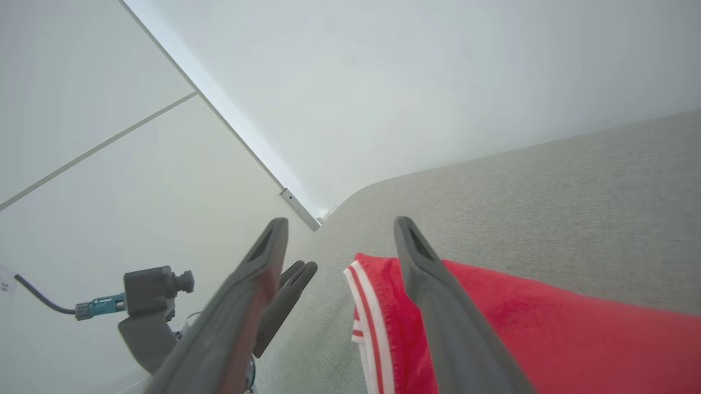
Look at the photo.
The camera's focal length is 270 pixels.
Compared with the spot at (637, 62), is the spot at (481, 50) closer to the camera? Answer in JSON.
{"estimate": false}
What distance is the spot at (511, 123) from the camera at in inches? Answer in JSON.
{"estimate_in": 18.7}
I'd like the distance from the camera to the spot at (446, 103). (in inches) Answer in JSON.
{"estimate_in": 20.7}
